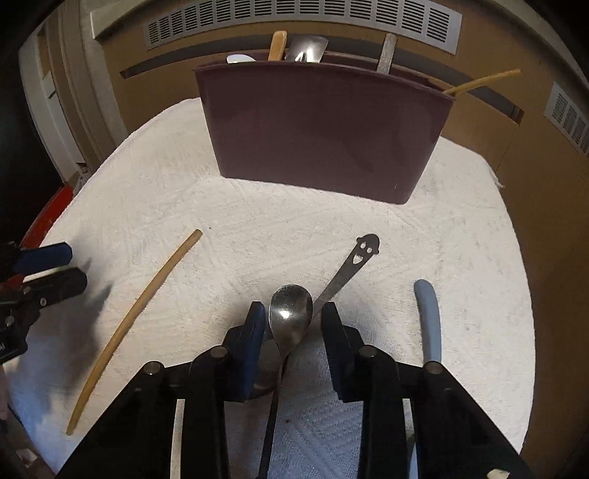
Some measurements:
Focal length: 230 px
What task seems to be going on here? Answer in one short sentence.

A robot seems to be picking up utensils from a table, perhaps to put them in a bin.

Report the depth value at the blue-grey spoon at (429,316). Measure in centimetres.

~12.1 centimetres

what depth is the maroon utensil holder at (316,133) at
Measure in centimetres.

~14.3 centimetres

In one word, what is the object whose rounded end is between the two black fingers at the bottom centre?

Spoon

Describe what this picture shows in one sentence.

Black gripper fingers reach over a pale table with several long, thin items lying on it, in front of a dark maroon container with more items sticking out of the top.

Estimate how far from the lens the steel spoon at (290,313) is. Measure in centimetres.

~11.6 centimetres

